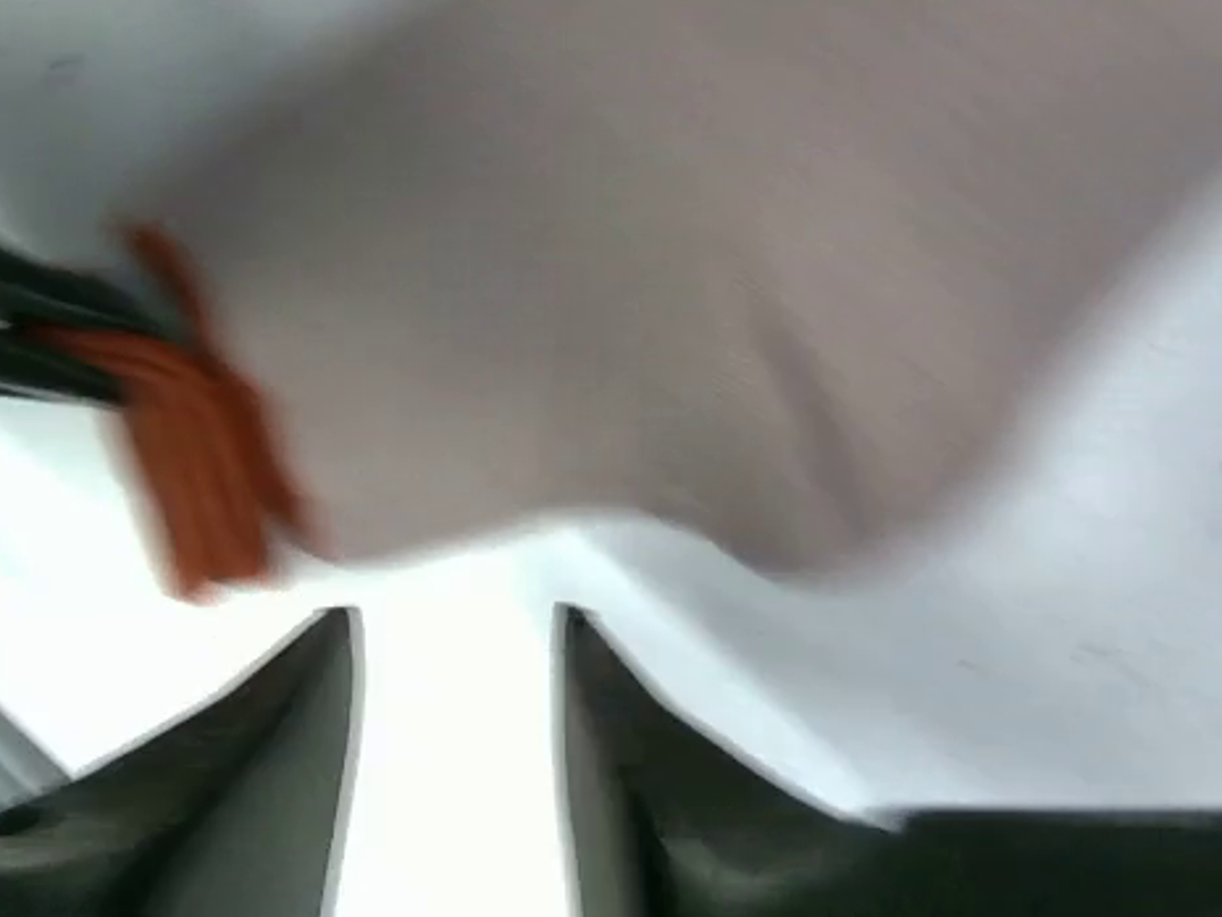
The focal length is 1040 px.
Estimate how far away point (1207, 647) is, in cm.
14.6
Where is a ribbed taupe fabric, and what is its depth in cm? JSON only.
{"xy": [724, 222], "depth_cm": 14.4}
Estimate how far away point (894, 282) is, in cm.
13.9
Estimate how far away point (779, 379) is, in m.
0.152
